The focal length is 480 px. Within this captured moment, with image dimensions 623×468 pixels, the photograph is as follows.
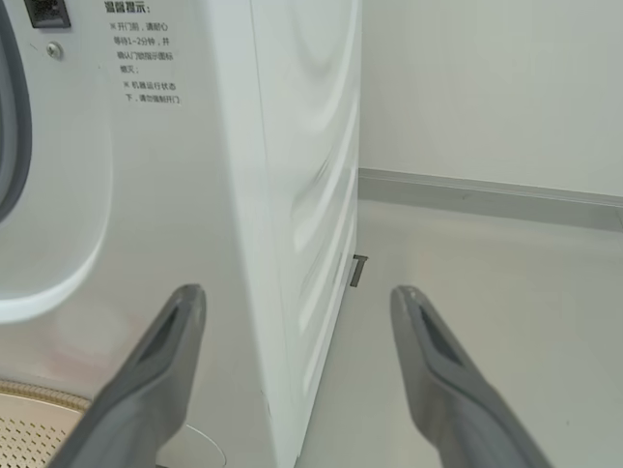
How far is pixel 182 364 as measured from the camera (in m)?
0.08

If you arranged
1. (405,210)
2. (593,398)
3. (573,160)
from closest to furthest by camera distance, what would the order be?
(593,398) < (573,160) < (405,210)

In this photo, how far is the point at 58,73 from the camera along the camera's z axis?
10.12 inches

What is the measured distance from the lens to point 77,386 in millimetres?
404

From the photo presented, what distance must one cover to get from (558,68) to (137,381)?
2.545 ft

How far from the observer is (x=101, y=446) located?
6.5 cm

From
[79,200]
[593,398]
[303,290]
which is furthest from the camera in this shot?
[593,398]

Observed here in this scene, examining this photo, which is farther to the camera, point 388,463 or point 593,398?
point 593,398

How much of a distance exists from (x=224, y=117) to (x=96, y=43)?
0.07 meters

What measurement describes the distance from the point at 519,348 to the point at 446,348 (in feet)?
2.00

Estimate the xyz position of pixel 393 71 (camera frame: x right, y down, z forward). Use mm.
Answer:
(122, -247, 763)

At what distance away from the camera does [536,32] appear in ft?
2.27

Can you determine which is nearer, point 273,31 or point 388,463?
point 273,31

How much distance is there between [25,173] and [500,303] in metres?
0.64

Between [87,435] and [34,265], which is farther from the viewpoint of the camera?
[34,265]

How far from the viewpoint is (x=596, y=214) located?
2.969 feet

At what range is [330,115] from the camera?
490 millimetres

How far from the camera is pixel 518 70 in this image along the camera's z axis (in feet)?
2.37

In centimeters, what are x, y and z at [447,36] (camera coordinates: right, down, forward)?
(19.0, -27.8, 71.8)

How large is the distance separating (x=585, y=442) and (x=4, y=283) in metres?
0.61

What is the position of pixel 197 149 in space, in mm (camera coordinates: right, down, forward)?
(-59, -44, 245)

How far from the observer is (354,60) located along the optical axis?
0.63 m

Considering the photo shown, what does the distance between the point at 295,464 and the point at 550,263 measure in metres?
0.55
